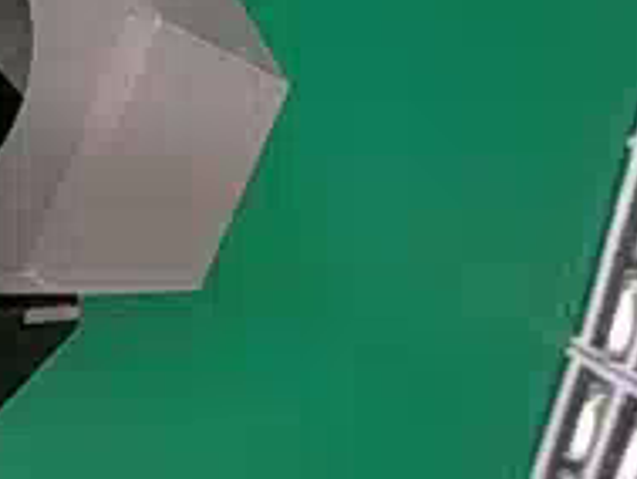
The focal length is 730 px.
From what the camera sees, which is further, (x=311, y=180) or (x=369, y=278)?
(x=369, y=278)

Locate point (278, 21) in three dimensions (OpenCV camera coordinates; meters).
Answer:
(-0.018, -0.099, 0.333)

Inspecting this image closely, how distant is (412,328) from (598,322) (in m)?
0.17

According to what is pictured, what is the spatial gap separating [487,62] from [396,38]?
0.221ft

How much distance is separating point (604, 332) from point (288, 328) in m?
0.27

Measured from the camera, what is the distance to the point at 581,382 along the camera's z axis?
0.55 meters

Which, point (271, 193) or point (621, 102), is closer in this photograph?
point (271, 193)

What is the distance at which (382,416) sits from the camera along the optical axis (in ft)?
1.55

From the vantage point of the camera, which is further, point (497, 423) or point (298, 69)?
point (497, 423)

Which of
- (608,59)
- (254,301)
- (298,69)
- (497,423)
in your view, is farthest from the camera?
(497,423)

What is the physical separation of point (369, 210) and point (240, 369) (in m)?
0.11

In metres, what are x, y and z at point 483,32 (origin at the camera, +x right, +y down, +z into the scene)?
(0.092, -0.115, 0.398)

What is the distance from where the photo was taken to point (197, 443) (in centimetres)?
39.8

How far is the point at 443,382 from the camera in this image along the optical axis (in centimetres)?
49.3

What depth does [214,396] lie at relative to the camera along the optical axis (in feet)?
1.29

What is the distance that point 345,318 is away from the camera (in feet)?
1.39

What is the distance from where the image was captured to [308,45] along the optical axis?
0.34 meters

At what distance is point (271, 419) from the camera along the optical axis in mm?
421

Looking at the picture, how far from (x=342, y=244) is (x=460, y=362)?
0.497 ft

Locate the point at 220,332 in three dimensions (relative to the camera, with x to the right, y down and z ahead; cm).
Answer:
(-5.0, 4.8, 38.0)

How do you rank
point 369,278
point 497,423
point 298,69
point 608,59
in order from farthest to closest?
point 497,423 > point 608,59 > point 369,278 > point 298,69

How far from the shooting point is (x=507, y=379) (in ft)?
1.75

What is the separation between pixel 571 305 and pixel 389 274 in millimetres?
191
